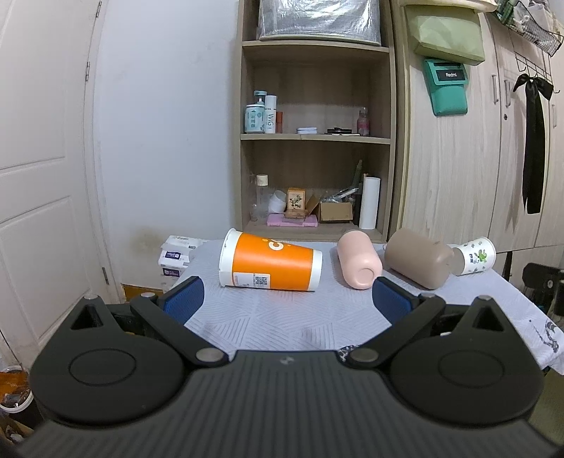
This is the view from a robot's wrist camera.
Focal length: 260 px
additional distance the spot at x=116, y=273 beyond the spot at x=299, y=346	1031 millimetres
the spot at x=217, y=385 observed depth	48 millimetres
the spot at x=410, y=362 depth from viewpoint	53 millimetres
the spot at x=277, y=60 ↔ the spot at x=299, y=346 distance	927 millimetres
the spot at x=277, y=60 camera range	848 millimetres
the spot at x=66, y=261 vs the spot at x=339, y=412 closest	the spot at x=339, y=412
